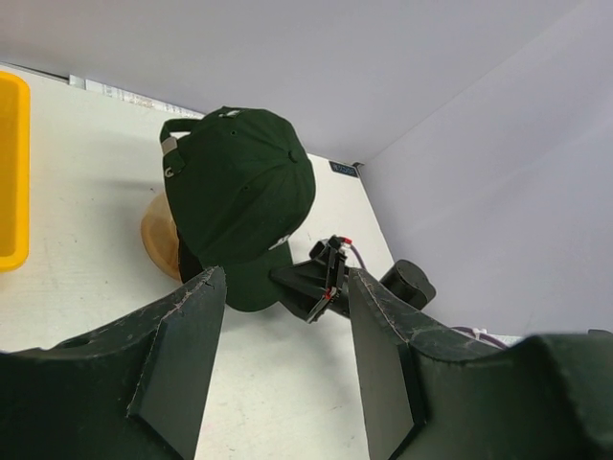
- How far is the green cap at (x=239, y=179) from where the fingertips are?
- Roughly 25.7 cm.
